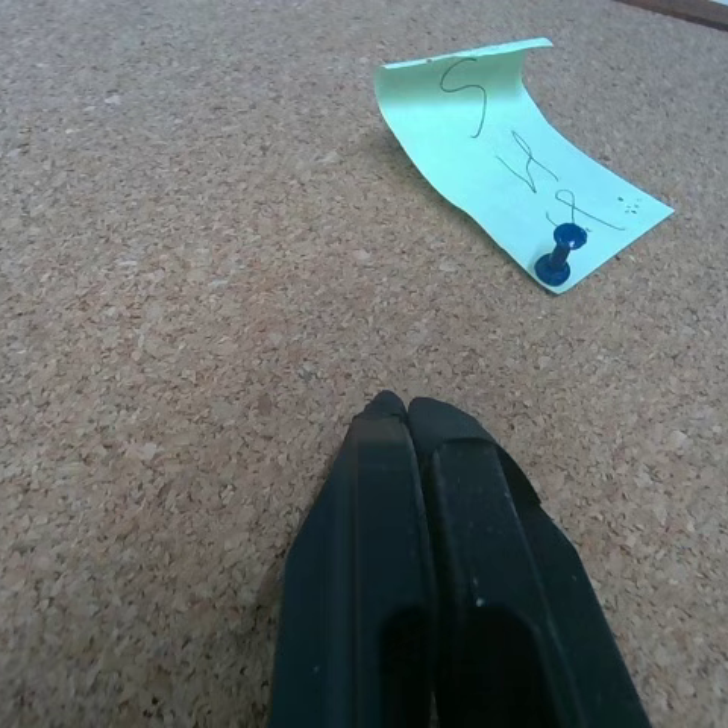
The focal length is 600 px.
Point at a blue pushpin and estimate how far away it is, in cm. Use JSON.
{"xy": [551, 269], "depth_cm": 13.2}
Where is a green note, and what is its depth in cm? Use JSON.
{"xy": [460, 112], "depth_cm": 16.1}
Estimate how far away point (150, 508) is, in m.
0.093
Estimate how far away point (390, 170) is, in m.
0.151
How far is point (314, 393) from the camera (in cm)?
10.9
